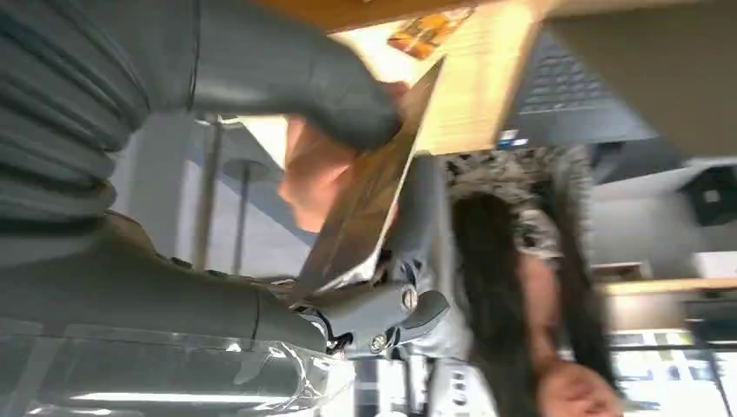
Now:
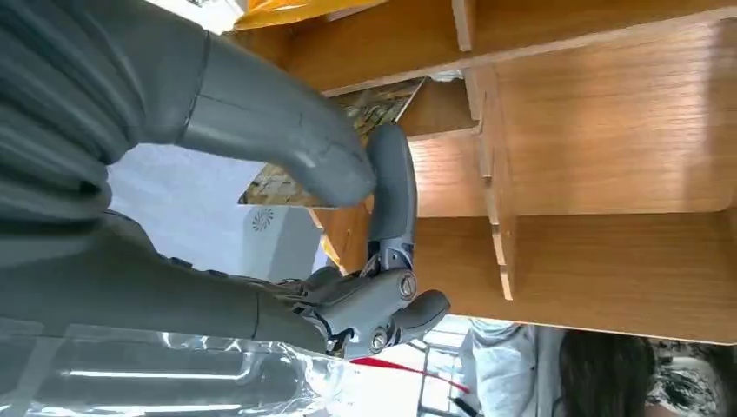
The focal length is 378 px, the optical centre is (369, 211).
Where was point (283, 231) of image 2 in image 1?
[137, 169]
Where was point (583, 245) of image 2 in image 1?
out of view
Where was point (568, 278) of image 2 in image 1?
out of view
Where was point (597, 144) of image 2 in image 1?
out of view
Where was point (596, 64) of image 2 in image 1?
out of view
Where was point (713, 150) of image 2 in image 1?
out of view
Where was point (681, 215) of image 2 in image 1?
out of view
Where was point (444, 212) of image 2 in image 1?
out of view
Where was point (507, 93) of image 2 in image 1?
out of view
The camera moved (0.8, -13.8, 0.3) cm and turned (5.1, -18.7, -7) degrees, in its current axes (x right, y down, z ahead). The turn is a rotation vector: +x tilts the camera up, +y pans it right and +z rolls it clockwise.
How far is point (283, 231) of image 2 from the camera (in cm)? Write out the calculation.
Same point in image 1: (137, 169)
Lens distortion: small
With the camera's turn undone = (137, 169) rotated by (-5.1, 18.7, 7) degrees = (287, 189)
Parallax in y = 189 - 231 = -42 px
Pixels from centre = 189 - 211 = -22 px
Depth = (focal length · move down - pixels from centre · move ahead) / parallax = (378 · (-13.8) - (-22) · 0.3) / (-42) = (-5216.4 - (-6.6)) / (-42) = -5209.8 / (-42) = 124.0 cm
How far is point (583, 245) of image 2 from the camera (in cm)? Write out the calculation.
Same point in image 1: out of view, so can't triangulate
Depth ≈ 20.2 cm
